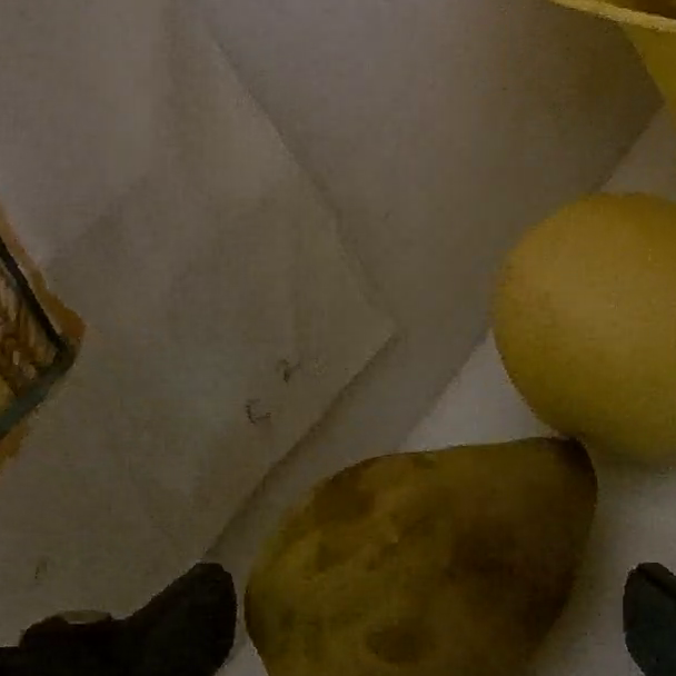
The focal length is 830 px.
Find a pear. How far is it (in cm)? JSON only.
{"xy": [415, 580], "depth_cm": 13.8}
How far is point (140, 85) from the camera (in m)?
0.140
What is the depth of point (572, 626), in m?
0.165
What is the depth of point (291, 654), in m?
0.138
